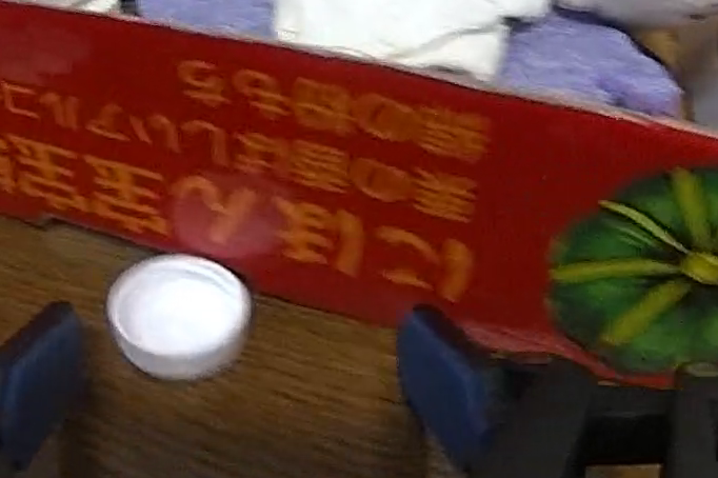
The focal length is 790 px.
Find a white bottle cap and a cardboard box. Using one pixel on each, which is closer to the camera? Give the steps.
White bottle cap: at (177, 313), depth ≈ 16.7 cm
Cardboard box: at (644, 246), depth ≈ 13.4 cm
Comparison: 13.4 < 16.7
Answer: cardboard box
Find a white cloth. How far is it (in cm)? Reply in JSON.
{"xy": [452, 18], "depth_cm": 19.8}
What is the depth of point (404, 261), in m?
0.159
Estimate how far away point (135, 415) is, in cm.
15.6
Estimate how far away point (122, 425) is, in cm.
15.4
